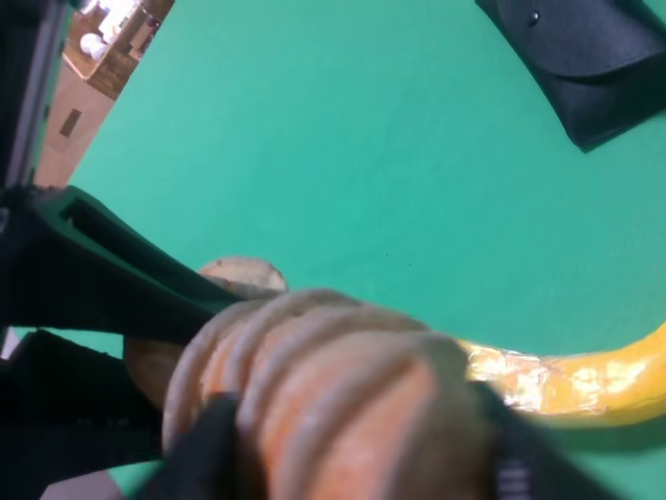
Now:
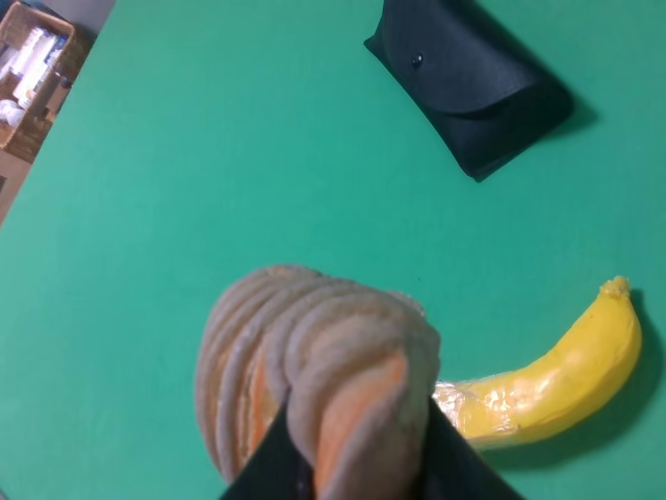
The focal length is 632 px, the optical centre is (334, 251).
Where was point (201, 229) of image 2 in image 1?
[283, 176]
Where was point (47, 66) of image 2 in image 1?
[134, 2]
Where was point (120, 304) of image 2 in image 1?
[197, 242]
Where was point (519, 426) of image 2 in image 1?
[608, 408]
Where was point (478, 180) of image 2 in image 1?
[585, 151]
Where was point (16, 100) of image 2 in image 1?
[101, 35]
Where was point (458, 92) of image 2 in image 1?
[575, 54]
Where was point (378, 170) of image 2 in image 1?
[474, 131]
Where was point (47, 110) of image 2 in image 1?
[131, 47]
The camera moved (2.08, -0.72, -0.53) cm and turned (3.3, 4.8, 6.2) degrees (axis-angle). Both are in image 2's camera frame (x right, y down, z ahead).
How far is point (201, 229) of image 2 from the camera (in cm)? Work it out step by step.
In image 1: (283, 176)
Lens distortion: small
Without the rotation = (283, 176) rotated by (-3.3, -4.8, -6.2) degrees = (224, 221)
Shift in x = 224 - 201 = 23 px
Pixels from centre = 224 - 334 = -110 px
Depth = (focal length * move right - pixels from centre * move ahead) / shift = (632 * 2.08 - (-110) * (-0.53)) / 23 = (1314.56 - 58.3) / 23 = 1256.26 / 23 = 54.6 cm
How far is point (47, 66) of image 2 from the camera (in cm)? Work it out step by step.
In image 1: (134, 2)
Lens distortion: small
Without the rotation = (134, 2) rotated by (-3.3, -4.8, -6.2) degrees = (54, 62)
Shift in x = 54 - 47 = 7 px, too small to triangulate
Estimated depth ≈ 161.9 cm
